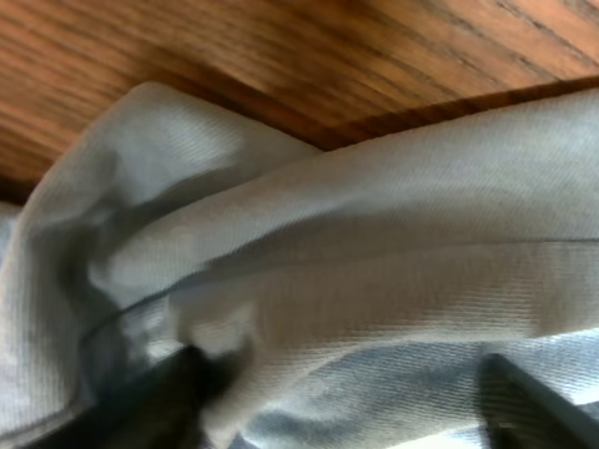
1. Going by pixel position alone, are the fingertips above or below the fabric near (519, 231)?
In the frame, the fingertips are below the fabric near (519, 231).
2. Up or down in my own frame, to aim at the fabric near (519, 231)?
Looks like up.
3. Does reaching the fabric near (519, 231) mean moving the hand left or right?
For the fabric near (519, 231), it's right.
